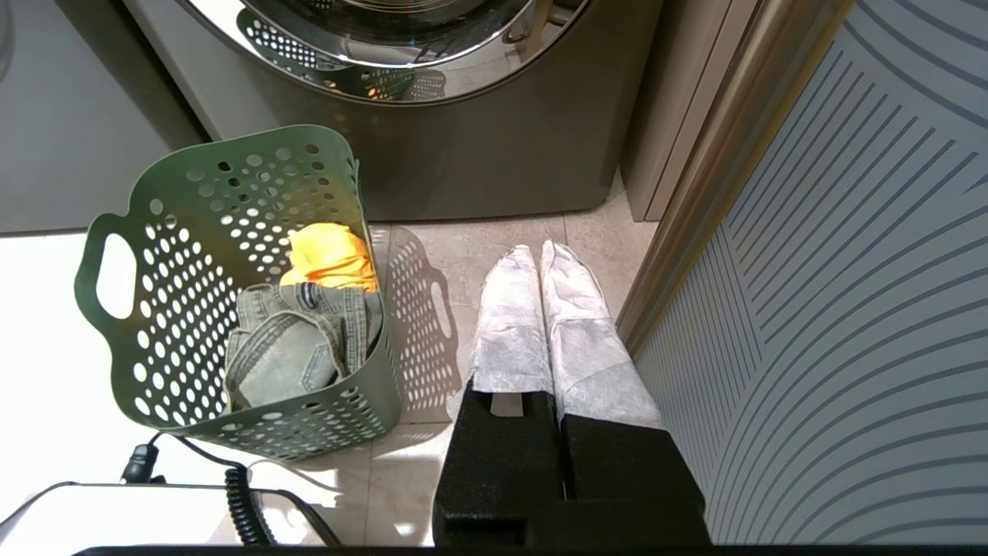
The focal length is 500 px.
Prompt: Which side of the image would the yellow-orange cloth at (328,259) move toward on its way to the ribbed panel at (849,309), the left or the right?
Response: Right.

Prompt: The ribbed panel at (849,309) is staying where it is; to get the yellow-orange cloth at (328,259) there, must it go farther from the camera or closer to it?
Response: Closer.

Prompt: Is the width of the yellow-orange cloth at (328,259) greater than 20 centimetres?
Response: Nope.

